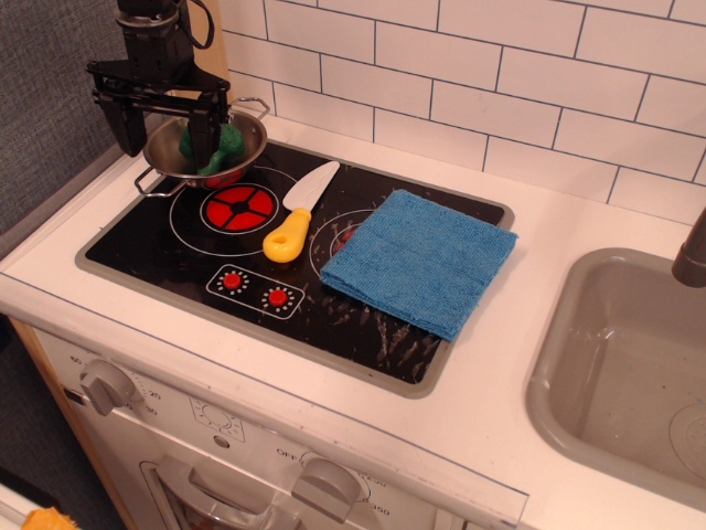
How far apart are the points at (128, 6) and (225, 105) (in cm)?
8.7
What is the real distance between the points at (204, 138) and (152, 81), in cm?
5.1
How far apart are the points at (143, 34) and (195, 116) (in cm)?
6.1
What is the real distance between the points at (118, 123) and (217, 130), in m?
0.07
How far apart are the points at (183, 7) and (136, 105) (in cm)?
7.7
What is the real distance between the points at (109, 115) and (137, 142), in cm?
3.4
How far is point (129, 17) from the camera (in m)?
0.43
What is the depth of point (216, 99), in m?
0.47
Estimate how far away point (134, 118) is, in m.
0.50
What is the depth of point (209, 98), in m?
0.47
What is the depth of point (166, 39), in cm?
43.7
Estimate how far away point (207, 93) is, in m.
0.47
